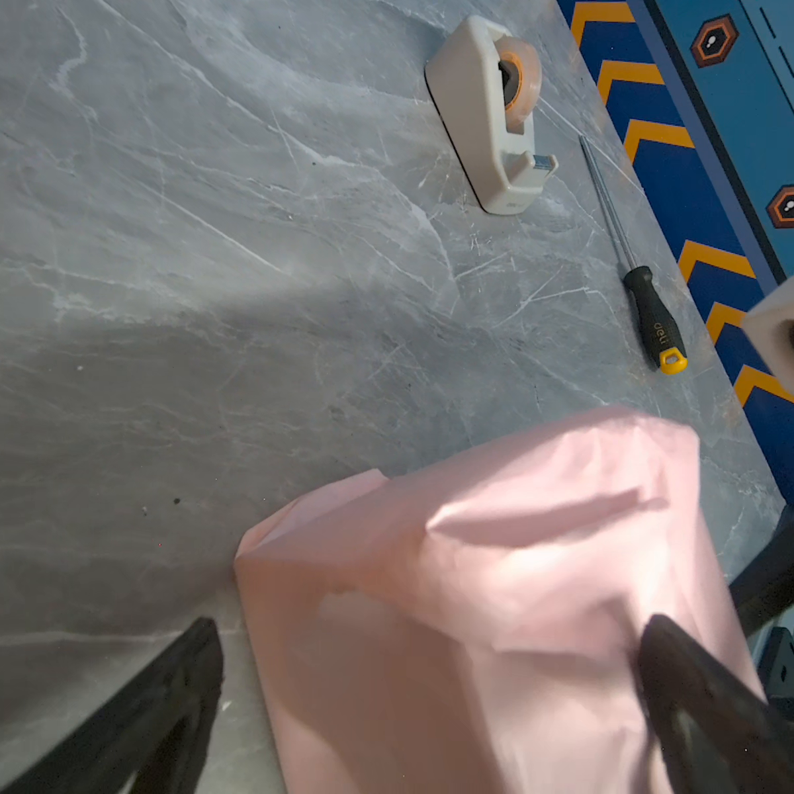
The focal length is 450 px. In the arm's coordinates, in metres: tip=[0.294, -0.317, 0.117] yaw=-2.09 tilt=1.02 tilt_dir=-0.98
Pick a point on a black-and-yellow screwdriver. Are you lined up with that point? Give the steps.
Black-and-yellow screwdriver: pixel (649, 309)
Where the gripper would land, going straight down: (269, 623)
Error right in the picture ≈ 0.305 m
Error up in the picture ≈ 0.230 m
Picture right, in the arm's axes = (cos(yaw), sin(yaw)) = (cos(-2.09), sin(-2.09)) = (-0.496, -0.868)
Picture up, in the arm's axes = (-sin(yaw), cos(yaw)) = (0.868, -0.496)
Move = error right × picture right + error up × picture up = 0.305 × (-0.496, -0.868) + 0.230 × (0.868, -0.496) = (0.048, -0.379) m
Target = tip + move = (0.294, -0.317) + (0.048, -0.379) = (0.342, -0.696) m
Length of the move = √(0.048² + (-0.379)²) = 0.382 m
Lined up (within 0.02 m)? 0.382 ≥ 0.02, so no
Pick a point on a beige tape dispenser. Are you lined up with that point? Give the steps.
Beige tape dispenser: pixel (490, 116)
Where the gripper would land, going straight down: (269, 623)
Error right in the picture ≈ 0.098 m
Error up in the picture ≈ 0.289 m
Picture right, in the arm's axes = (cos(yaw), sin(yaw)) = (cos(-2.09), sin(-2.09)) = (-0.496, -0.868)
Picture up, in the arm's axes = (-sin(yaw), cos(yaw)) = (0.868, -0.496)
Move = error right × picture right + error up × picture up = 0.098 × (-0.496, -0.868) + 0.289 × (0.868, -0.496) = (0.202, -0.228) m
Target = tip + move = (0.294, -0.317) + (0.202, -0.228) = (0.496, -0.545) m
Length of the move = √(0.202² + (-0.228)²) = 0.305 m
Lined up (within 0.02 m)? 0.305 ≥ 0.02, so no
